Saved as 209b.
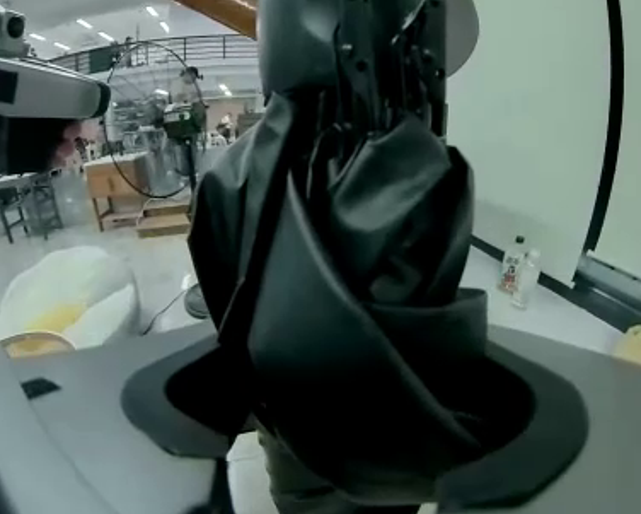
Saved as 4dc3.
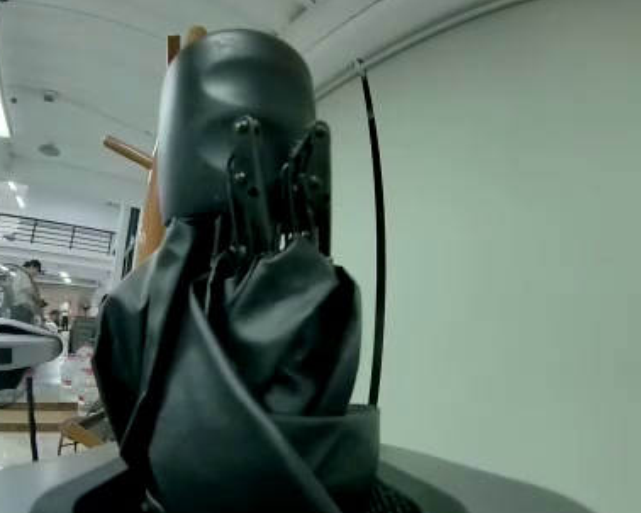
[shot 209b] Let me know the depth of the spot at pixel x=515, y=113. 26.5 inches.
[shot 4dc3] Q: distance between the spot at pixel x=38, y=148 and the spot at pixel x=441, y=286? 146.2 inches.
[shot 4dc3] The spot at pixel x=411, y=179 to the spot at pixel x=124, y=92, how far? 85.4 inches.
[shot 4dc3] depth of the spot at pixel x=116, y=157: 90.4 inches.
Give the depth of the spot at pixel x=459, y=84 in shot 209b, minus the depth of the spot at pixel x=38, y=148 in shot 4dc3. -33.8 inches.
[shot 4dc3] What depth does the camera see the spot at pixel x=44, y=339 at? 6.3 inches.
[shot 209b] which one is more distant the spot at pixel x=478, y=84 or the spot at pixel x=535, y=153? The spot at pixel x=478, y=84.
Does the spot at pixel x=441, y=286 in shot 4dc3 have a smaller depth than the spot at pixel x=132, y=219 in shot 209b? Yes.
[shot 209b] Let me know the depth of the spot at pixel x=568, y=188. 23.0 inches.
